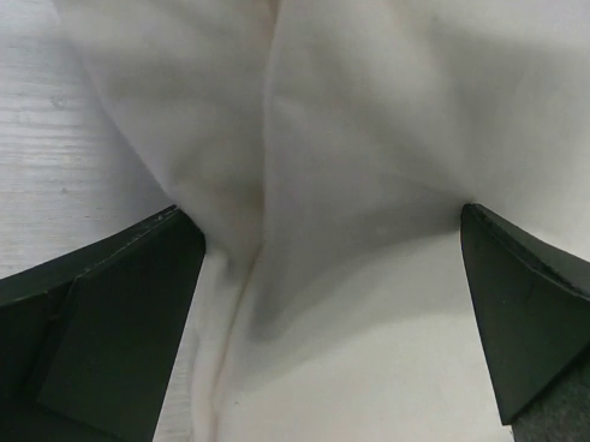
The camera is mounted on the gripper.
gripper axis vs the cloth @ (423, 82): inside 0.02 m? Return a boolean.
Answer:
false
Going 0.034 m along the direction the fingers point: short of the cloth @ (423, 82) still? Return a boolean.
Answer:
false
